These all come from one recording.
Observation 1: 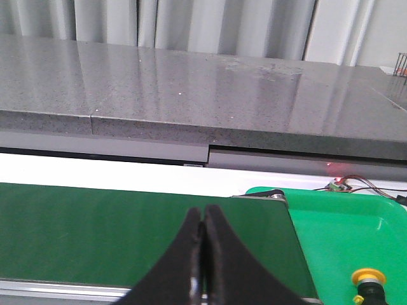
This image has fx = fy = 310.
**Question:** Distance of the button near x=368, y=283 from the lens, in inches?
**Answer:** 14.8 inches

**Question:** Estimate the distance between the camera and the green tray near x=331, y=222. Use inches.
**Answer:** 20.1 inches

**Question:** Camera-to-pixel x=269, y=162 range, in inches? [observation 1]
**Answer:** 24.8 inches

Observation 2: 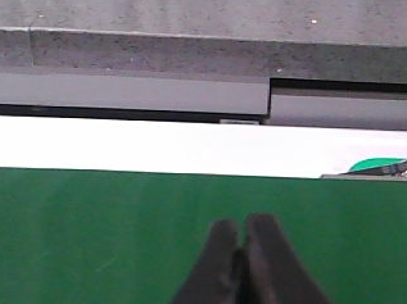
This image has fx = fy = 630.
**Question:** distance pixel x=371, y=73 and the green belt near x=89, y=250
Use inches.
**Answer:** 12.7 inches

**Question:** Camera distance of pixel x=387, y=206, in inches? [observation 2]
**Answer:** 16.0 inches

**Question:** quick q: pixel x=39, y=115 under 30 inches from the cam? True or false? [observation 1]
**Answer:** true

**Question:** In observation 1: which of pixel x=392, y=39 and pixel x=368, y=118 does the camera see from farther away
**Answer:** pixel x=392, y=39

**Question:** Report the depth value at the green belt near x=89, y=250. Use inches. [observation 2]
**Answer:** 14.7 inches

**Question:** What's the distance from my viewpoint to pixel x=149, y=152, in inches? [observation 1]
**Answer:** 24.2 inches

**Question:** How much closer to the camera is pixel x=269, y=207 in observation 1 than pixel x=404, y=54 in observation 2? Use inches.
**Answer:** 5.4 inches

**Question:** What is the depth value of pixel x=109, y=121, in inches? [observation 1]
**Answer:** 22.4 inches

